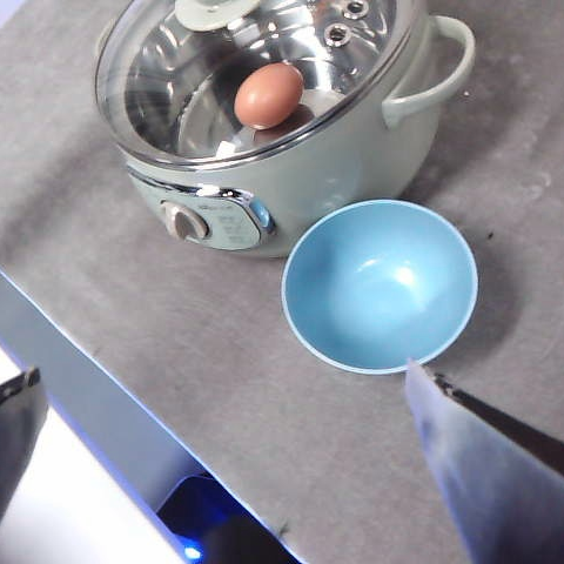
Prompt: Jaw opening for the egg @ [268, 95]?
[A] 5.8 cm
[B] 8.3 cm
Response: [A]

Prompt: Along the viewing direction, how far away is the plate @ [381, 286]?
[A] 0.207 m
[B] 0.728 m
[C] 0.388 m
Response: [C]

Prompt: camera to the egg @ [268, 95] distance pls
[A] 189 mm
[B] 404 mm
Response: [B]

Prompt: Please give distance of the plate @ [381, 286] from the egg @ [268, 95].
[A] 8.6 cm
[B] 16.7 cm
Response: [B]

